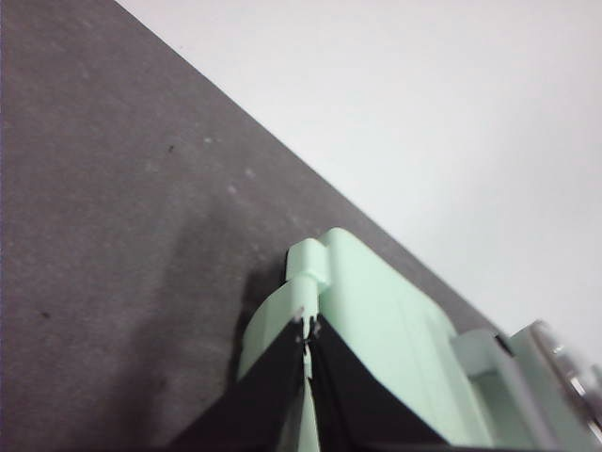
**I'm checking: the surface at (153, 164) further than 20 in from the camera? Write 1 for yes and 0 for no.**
0

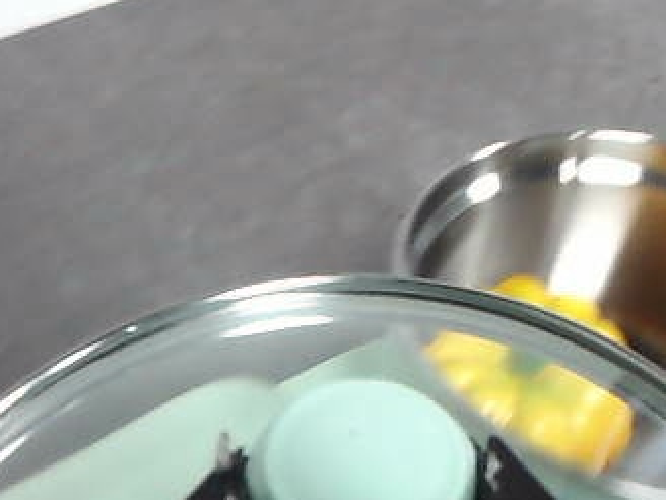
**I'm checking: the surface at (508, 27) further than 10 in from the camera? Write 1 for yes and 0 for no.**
1

